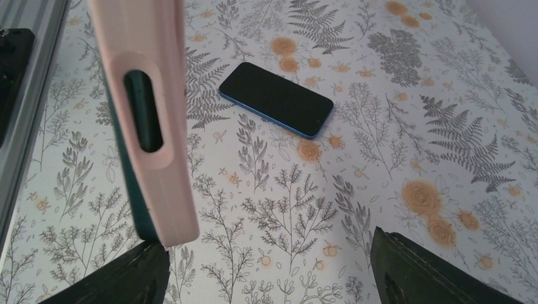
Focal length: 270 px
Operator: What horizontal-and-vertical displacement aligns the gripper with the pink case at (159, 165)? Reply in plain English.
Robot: That's 0.029 m to the left and 0.041 m up.
